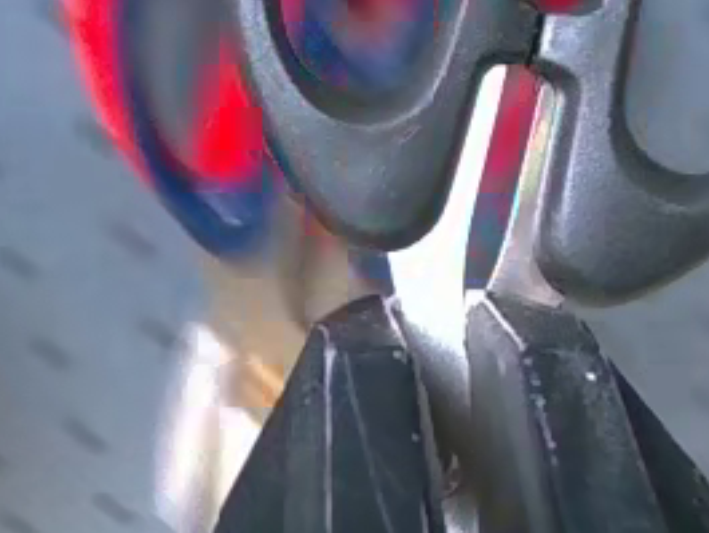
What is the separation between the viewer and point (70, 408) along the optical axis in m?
0.235

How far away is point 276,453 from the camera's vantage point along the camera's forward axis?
7.9 cm

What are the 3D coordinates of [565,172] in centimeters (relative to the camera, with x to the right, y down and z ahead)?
(2.0, -0.9, 9.8)

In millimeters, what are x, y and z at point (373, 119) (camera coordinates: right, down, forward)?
(2, -13, 97)

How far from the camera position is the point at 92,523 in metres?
0.258

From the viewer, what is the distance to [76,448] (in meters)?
0.242

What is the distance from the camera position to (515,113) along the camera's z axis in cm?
9.8

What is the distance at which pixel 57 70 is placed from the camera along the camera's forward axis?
18.7 cm

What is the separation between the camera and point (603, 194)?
0.322 ft

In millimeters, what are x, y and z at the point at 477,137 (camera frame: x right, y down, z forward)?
(11, -12, 98)

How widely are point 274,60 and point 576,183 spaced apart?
30 millimetres

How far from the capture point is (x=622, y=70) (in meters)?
0.099

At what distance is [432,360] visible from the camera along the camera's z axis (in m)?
0.099

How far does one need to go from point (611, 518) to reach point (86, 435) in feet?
0.613
